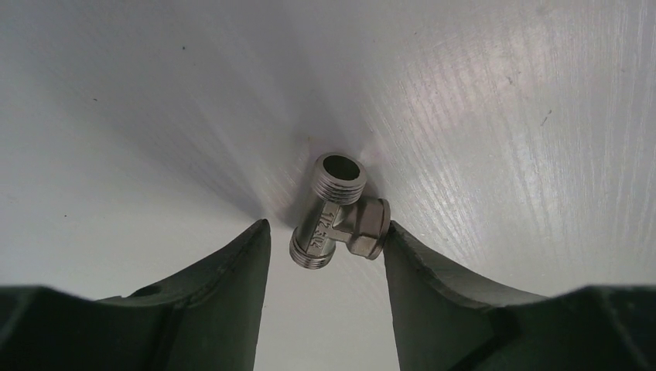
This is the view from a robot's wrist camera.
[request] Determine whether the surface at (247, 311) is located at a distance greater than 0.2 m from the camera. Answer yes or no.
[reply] No.
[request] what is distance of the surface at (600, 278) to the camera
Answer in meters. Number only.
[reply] 0.194
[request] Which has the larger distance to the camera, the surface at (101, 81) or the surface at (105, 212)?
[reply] surface at (105, 212)
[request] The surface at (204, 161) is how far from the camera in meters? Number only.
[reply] 0.128
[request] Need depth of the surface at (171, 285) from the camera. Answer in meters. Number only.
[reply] 0.077
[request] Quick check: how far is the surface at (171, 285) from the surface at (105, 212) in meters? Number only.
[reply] 0.093
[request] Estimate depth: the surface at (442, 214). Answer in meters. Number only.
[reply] 0.152
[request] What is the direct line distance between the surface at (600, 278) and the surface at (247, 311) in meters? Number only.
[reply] 0.206
